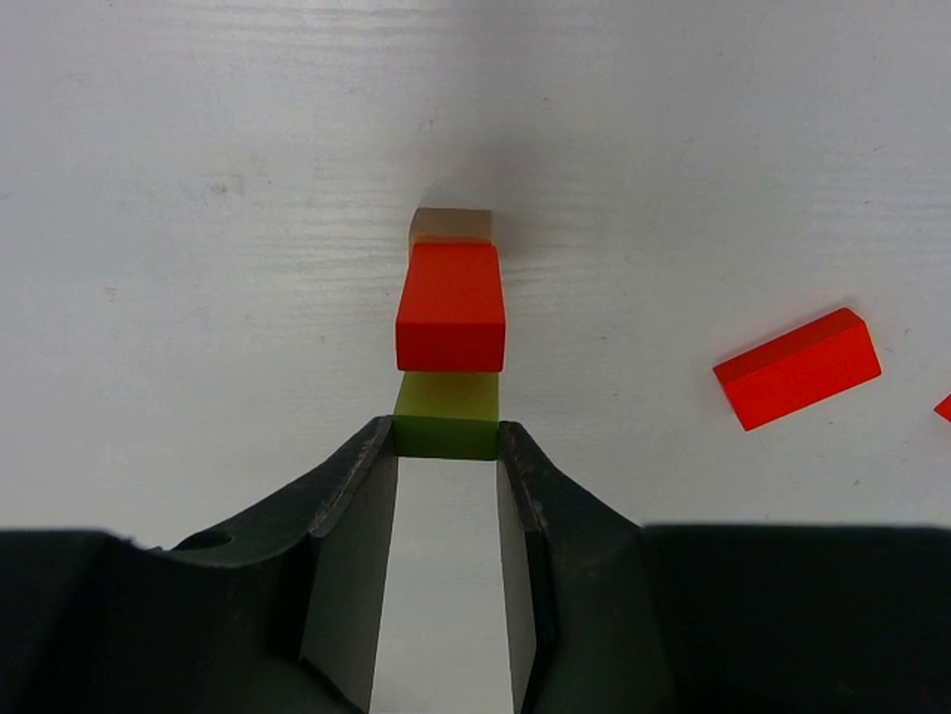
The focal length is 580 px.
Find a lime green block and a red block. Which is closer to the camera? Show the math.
Lime green block: pixel (448, 412), depth: about 13.6 cm
Red block: pixel (823, 357), depth: about 19.9 cm
Depths: 13.6 < 19.9
Closer: lime green block
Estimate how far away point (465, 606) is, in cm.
29.7
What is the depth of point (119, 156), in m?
0.179
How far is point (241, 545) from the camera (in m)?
0.069
